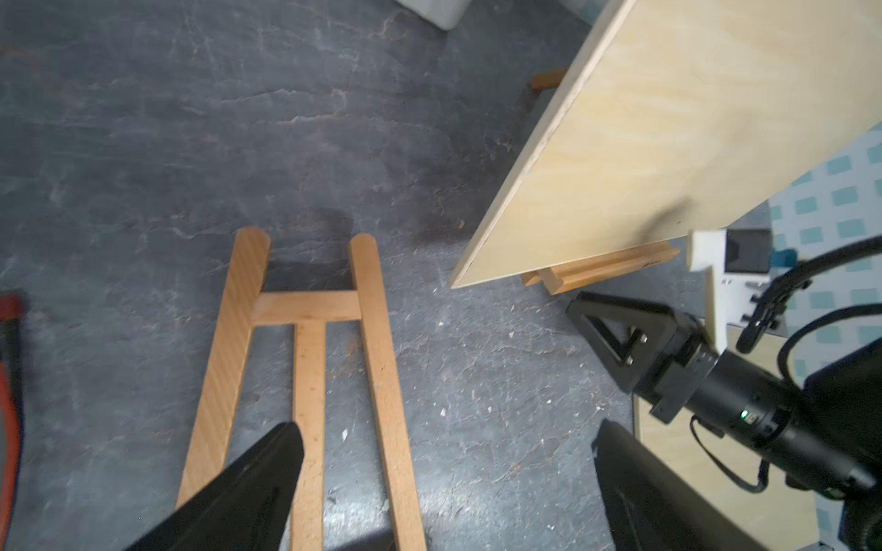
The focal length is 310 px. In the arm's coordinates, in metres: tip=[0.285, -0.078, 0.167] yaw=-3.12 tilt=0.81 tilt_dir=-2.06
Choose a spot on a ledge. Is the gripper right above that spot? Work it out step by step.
Ledge: pixel (602, 270)
Where the gripper would land: (352, 381)
Error right in the picture ≈ 0.209 m
Error up in the picture ≈ 0.086 m
Picture right, in the arm's axes = (cos(yaw), sin(yaw)) = (cos(-3.12), sin(-3.12)) = (-1.000, -0.022)
Picture up, in the arm's axes = (-sin(yaw), cos(yaw)) = (0.022, -1.000)
Move = error right × picture right + error up × picture up = 0.209 × (-1.000, -0.022) + 0.086 × (0.022, -1.000) = (-0.207, -0.091) m
Goal = tip + move = (0.285, -0.078) + (-0.207, -0.091) = (0.078, -0.169) m
Length of the move = √((-0.207)² + (-0.091)²) = 0.226 m
Lined up (within 0.02 m)? 0.226 ≥ 0.02, so no
